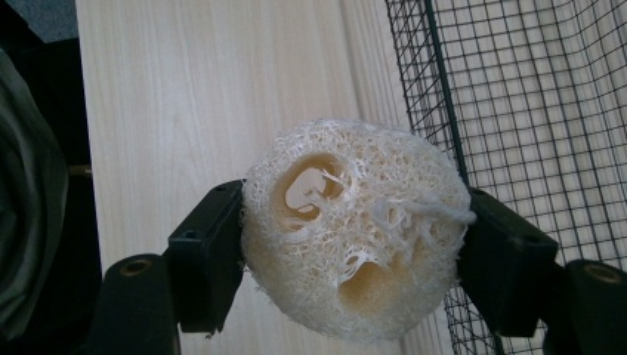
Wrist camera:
1. Tell me the width of the loofah at (351, 247) in the real world. Answer in mm. No need to be exact.
To grasp the loofah at (351, 247), the gripper must open about 52 mm.
2. Depth to the loofah at (351, 247), please. Answer in mm. No need to be exact.
The distance between the lens and the loofah at (351, 247) is 71 mm.
